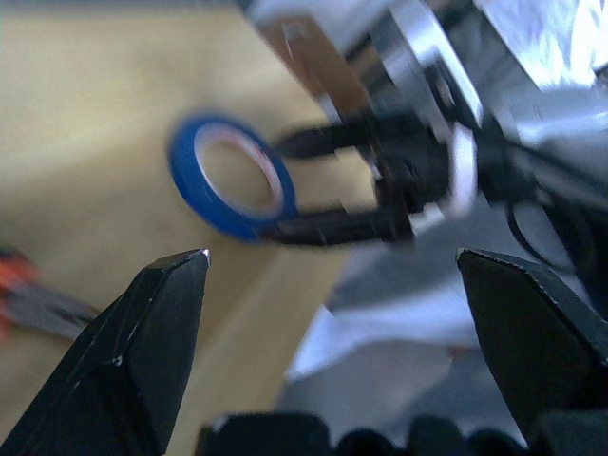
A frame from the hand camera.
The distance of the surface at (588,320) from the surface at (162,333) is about 7.8 centimeters.
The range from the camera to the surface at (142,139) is 26.5 centimeters.
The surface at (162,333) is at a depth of 7.2 centimeters.
